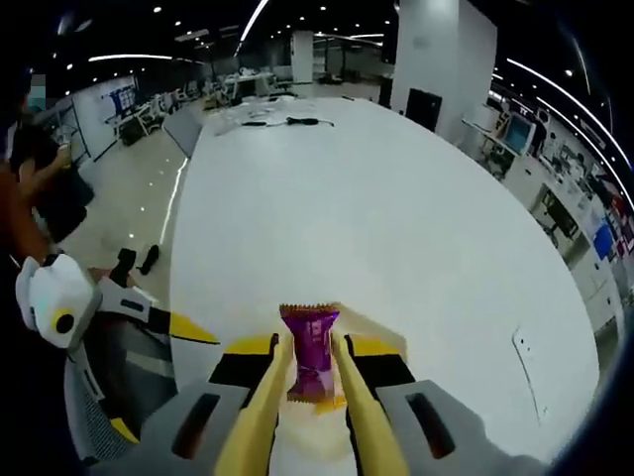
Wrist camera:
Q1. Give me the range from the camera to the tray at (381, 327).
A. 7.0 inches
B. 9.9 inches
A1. B

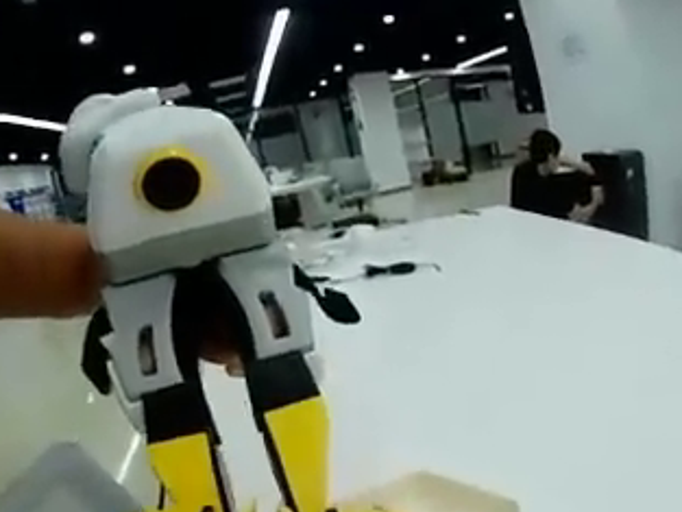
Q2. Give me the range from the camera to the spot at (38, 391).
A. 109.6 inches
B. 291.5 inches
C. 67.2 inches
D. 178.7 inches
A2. A

